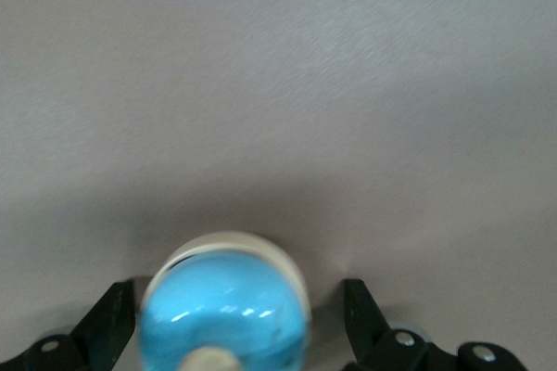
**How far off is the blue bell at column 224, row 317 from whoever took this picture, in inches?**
4.3

